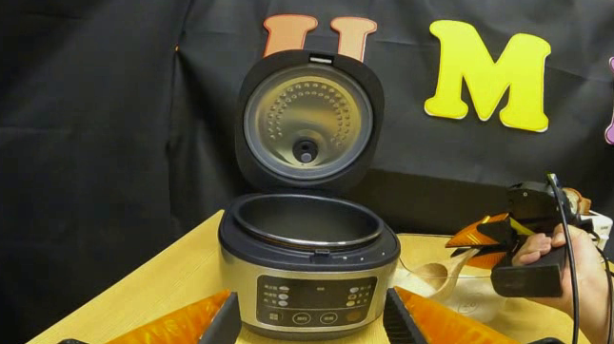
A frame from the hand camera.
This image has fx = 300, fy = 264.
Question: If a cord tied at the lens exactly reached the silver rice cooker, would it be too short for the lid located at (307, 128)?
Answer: yes

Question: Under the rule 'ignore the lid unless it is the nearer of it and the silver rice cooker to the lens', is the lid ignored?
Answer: yes

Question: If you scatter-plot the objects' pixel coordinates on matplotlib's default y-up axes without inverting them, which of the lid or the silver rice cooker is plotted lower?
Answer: the lid

